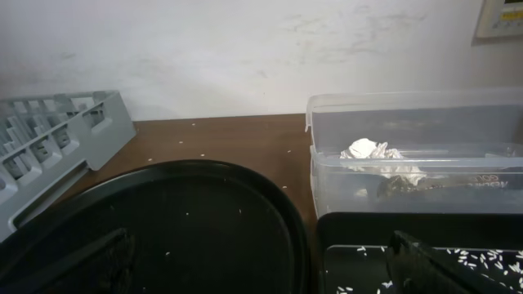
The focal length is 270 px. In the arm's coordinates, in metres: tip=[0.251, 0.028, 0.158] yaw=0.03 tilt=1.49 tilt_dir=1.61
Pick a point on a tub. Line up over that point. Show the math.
Tub: pixel (409, 163)
Spot straight below the gripper: below the image
Offset right in the image ≈ 0.132 m
Offset up in the image ≈ 0.143 m
Image right, in the arm's axes = (cos(yaw), sin(yaw)) = (cos(0.03), sin(0.03)) = (1.000, 0.030)
Image up, in the arm's axes = (-sin(yaw), cos(yaw)) = (-0.030, 1.000)
Move = offset right × image right + offset up × image up = 0.132 × (1.000, 0.030) + 0.143 × (-0.030, 1.000) = (0.128, 0.147) m
Target = tip + move = (0.251, 0.028) + (0.128, 0.147) = (0.379, 0.175) m
Length of the move = √(0.128² + 0.147²) = 0.195 m
Lined up to begin with (within 0.02 m)? 0.195 ≥ 0.02, so no
